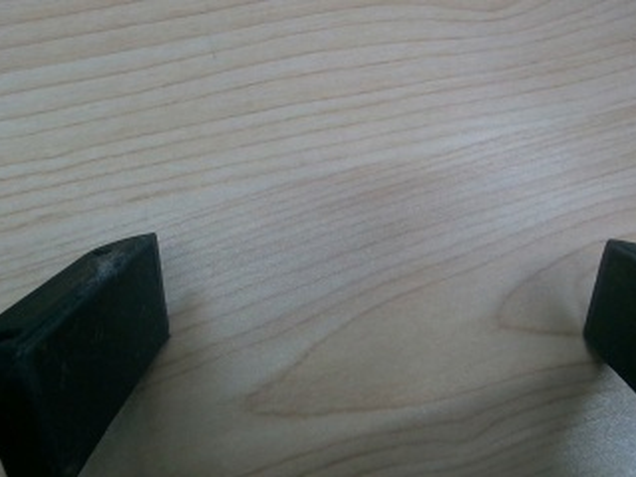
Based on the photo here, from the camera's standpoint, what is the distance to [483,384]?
90 millimetres

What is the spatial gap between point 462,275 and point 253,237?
51 millimetres

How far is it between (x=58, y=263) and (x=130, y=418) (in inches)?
1.65

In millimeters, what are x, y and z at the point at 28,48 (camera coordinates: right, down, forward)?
(-89, -59, 136)

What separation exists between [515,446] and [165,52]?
0.458 ft

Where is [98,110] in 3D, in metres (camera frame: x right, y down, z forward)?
(-0.062, -0.036, 0.125)

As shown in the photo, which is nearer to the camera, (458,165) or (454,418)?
(454,418)

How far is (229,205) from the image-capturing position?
0.111 meters

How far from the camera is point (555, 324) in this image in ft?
0.310

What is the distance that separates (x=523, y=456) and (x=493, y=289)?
0.115 ft

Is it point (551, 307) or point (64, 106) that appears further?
point (64, 106)

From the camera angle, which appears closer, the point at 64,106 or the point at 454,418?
the point at 454,418

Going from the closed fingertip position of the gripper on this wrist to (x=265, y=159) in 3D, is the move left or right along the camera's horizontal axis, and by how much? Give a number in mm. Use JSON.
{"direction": "left", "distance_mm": 28}

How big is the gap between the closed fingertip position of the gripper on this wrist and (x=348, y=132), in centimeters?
3.8

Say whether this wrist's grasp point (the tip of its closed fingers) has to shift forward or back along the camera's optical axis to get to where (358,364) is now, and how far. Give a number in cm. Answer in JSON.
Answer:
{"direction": "back", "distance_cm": 2.0}

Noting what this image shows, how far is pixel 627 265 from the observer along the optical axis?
0.236 ft

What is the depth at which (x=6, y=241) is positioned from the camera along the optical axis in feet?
0.359

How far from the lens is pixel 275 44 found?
0.133m

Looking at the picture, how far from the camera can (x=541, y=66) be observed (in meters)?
0.127

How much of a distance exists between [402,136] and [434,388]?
0.216 ft

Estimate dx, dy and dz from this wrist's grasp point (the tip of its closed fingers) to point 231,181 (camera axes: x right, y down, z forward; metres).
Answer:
(-0.037, -0.022, 0.000)

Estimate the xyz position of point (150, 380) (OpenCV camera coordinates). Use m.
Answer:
(-0.036, 0.031, 0.094)

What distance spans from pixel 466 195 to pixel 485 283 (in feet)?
0.078

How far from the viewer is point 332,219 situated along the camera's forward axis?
108 millimetres

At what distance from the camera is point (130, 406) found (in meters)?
0.092
